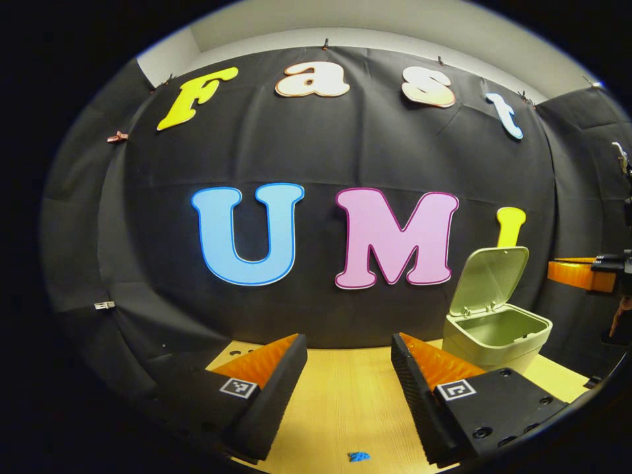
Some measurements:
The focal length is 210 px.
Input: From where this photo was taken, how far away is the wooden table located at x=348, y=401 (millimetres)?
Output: 364 millimetres
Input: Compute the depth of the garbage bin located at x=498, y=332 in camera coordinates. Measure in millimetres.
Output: 341 millimetres
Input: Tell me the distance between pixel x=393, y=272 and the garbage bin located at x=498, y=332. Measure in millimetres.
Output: 368 millimetres
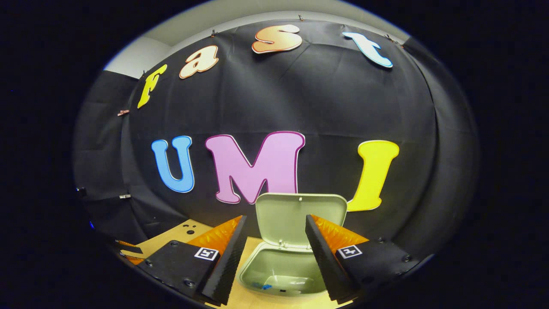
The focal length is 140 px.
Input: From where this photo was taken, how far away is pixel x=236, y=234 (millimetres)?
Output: 99 millimetres
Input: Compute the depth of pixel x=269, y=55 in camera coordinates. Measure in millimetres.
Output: 352 millimetres
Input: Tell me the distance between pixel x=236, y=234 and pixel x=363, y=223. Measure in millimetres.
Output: 565 millimetres
